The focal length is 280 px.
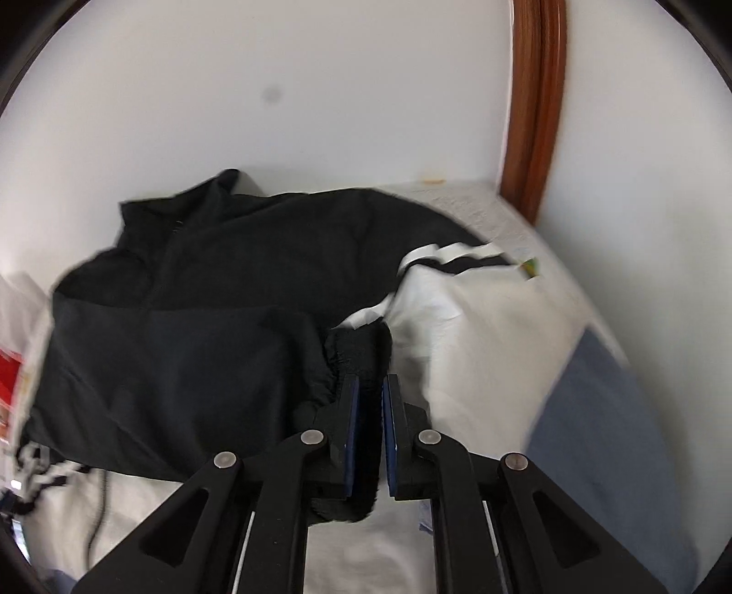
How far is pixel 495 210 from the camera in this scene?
337 millimetres

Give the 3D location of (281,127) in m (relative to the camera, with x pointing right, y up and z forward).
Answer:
(-0.111, 0.225, 0.280)

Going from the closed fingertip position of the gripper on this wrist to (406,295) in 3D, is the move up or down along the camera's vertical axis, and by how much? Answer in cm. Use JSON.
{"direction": "up", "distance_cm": 4.7}

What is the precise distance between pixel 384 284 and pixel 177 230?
0.992 feet

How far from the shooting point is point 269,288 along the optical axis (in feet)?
0.82

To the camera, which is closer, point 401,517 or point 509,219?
point 401,517

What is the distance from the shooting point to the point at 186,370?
16.3 cm

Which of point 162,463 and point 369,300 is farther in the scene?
point 369,300

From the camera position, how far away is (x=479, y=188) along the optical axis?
14.98 inches

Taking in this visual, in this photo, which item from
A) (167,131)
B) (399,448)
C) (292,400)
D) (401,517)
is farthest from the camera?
(167,131)

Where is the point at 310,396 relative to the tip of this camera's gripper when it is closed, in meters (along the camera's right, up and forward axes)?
(-0.040, -0.018, 0.041)

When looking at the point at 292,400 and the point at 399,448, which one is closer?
the point at 399,448

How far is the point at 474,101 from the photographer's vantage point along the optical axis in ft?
0.95

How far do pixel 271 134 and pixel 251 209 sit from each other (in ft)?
0.33

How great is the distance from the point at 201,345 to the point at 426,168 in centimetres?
35.7

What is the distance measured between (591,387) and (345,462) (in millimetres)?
217

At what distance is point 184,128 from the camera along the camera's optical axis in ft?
0.78

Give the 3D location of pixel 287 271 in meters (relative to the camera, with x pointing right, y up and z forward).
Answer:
(-0.081, 0.038, 0.260)

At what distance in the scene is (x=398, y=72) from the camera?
9.87 inches

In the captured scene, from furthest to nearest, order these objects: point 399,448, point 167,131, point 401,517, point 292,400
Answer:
point 167,131 > point 292,400 > point 401,517 > point 399,448

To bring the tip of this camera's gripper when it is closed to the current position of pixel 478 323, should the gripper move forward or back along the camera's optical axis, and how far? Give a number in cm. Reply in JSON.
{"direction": "forward", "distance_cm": 4.2}

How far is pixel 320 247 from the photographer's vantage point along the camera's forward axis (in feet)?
0.89

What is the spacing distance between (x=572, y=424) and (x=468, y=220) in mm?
257

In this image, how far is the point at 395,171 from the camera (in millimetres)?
360

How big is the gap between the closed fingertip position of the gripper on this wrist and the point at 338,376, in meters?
0.05

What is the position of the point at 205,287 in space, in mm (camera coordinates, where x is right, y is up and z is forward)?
(-174, 25, 258)

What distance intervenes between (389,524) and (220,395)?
0.431ft
